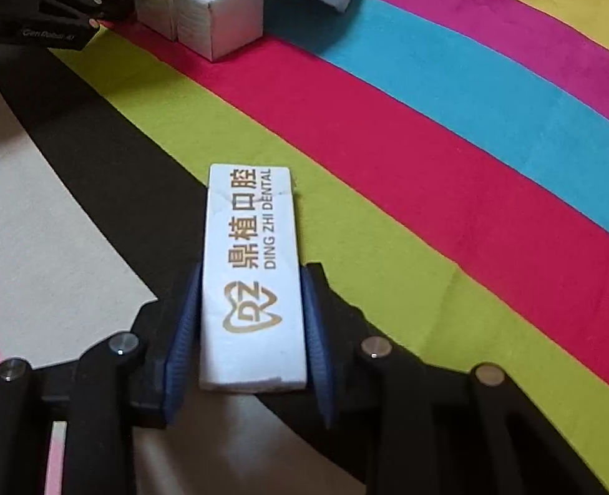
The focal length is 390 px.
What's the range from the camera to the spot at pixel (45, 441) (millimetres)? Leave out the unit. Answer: 60
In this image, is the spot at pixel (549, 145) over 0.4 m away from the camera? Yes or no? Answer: No
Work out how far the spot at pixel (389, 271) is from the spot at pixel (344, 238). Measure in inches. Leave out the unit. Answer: 0.8
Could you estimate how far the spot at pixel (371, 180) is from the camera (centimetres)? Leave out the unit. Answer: 14.6
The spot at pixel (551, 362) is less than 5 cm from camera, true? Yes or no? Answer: No
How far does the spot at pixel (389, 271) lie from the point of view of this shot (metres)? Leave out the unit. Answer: 0.128
